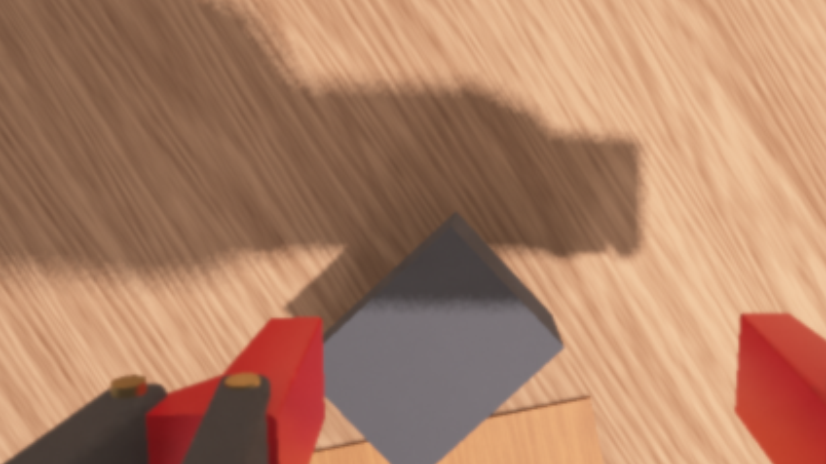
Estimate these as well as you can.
Is the block leftwards compared to the claw?
=> Yes
In order to align with the surface at x=193, y=371, should the arm translate left or right?
=> Left
How much do I need to move up or down, in my own frame, to center the gripper on the surface at x=193, y=371 (inches)?
=> Down: 1.4 inches
What advance is still needed to bring the fingertips level with the block (inches)?
=> About 2.1 inches
the depth at the surface at x=193, y=371 (inches)?
=> About 10.1 inches
